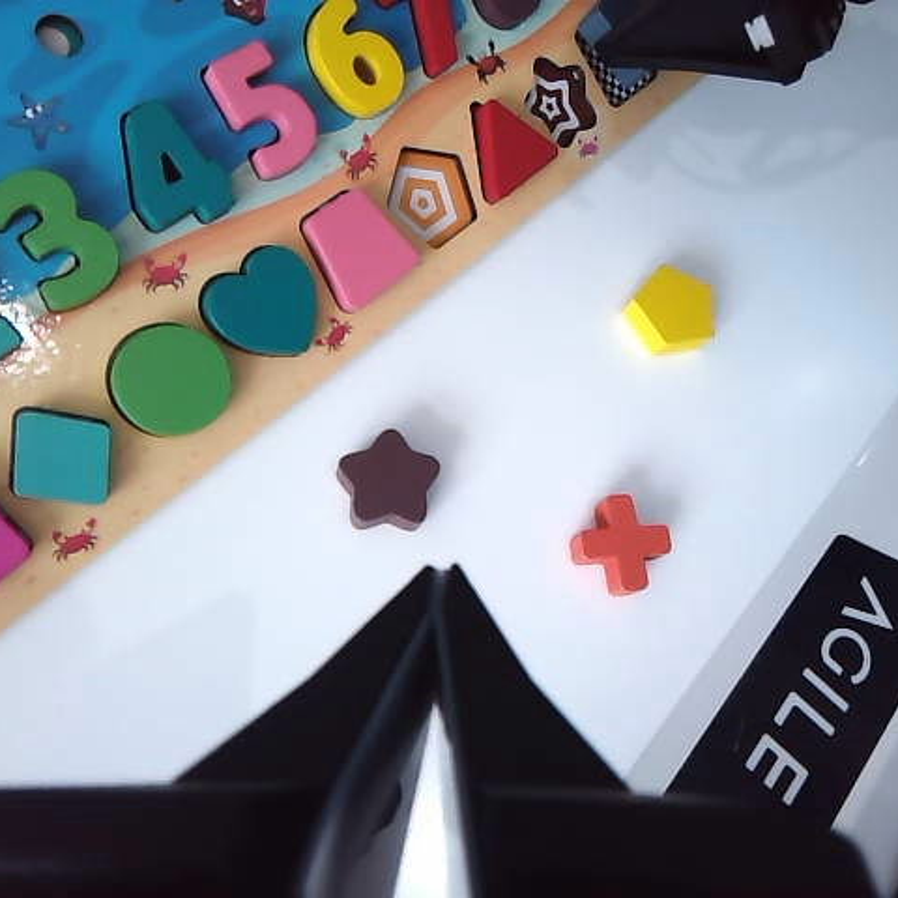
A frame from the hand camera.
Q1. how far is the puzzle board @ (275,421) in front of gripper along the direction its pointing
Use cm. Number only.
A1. 13.7

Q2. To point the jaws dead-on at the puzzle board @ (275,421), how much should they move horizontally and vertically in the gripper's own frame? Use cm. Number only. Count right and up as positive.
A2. [-7.0, -3.7]

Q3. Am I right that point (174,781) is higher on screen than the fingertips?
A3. no

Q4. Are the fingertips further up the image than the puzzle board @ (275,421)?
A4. no

